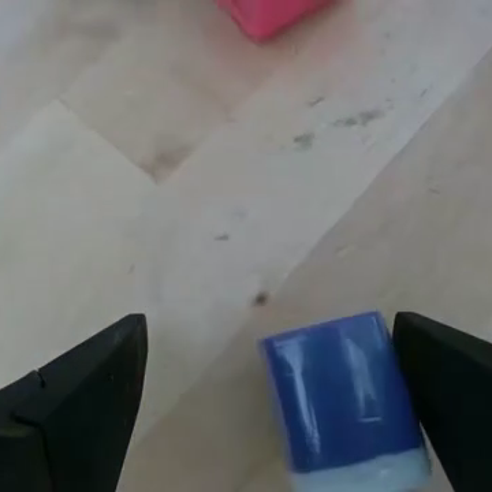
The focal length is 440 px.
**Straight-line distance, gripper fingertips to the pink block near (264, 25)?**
About 92 millimetres.

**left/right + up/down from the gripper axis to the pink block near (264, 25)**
1 millimetre to the right, 74 millimetres up.

